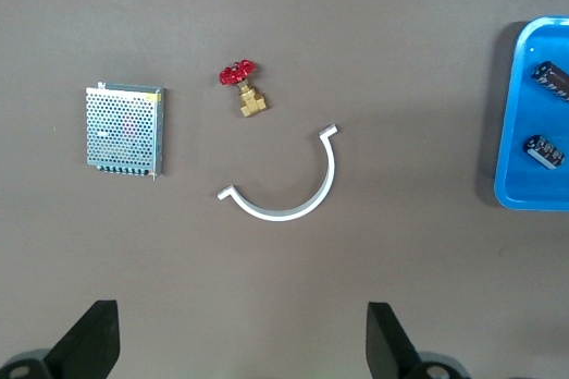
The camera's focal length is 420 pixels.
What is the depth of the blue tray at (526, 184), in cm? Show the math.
Actual size ≈ 26.7 cm
Edges: (553, 16), (553, 210)
Size in the image = 210 - 16 = 194 px
Depth = focal length × actual size / size in the image = 420 × 26.7 / 194 = 57.8 cm
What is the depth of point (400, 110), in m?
0.608
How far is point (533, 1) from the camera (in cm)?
56.7
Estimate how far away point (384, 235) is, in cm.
65.3
